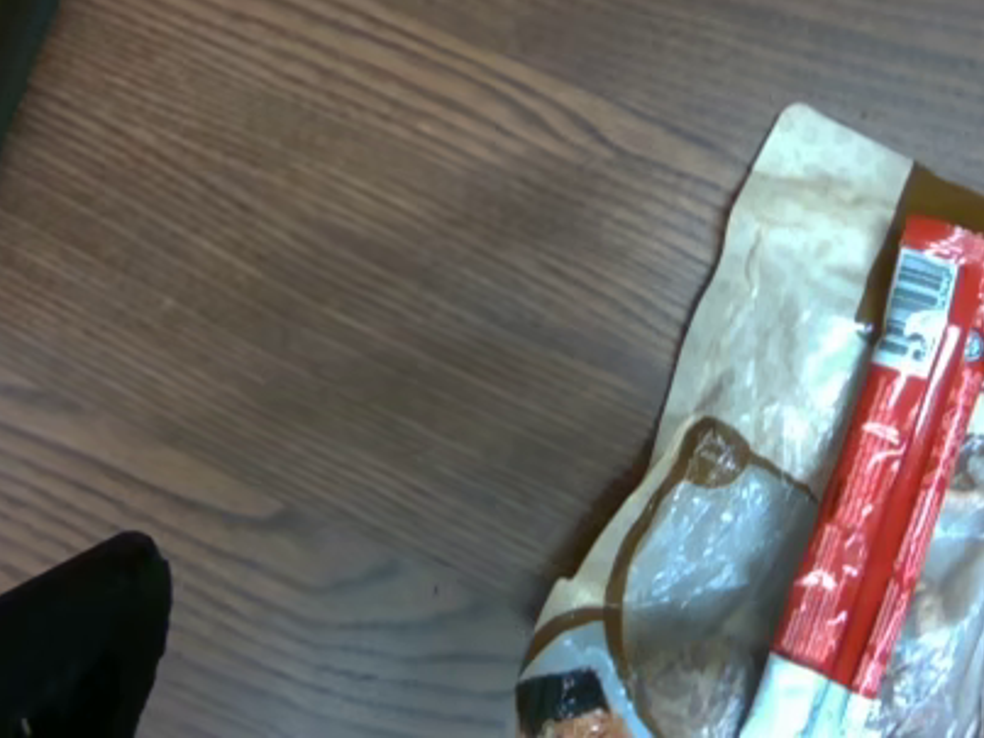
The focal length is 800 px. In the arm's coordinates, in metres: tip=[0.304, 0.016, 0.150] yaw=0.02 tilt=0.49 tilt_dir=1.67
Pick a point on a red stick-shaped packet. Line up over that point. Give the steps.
Red stick-shaped packet: at (960, 272)
Where the gripper would land: (594, 423)
Error right in the picture ≈ 0.099 m
Error up in the picture ≈ 0.046 m
Picture right, in the arm's axes = (cos(yaw), sin(yaw)) = (cos(0.02), sin(0.02)) = (1.000, 0.020)
Picture up, in the arm's axes = (-sin(yaw), cos(yaw)) = (-0.020, 1.000)
Move = error right * picture right + error up * picture up = 0.099 * (1.000, 0.020) + 0.046 * (-0.020, 1.000) = (0.098, 0.048) m
Target = tip + move = (0.304, 0.016) + (0.098, 0.048) = (0.402, 0.064) m
Length of the move = sqrt(0.098^2 + 0.048^2) = 0.109 m
Lined up before moving (within 0.02 m)? 0.109 >= 0.02, so no
